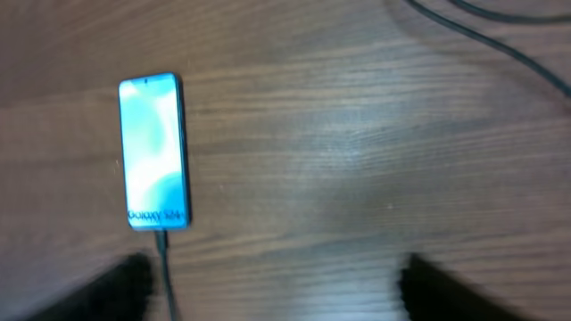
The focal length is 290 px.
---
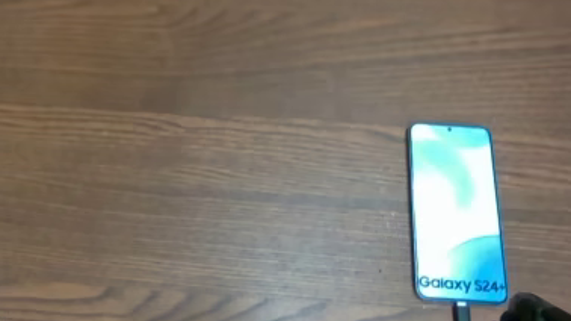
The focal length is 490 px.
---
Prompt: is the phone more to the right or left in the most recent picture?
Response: right

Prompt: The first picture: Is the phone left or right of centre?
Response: left

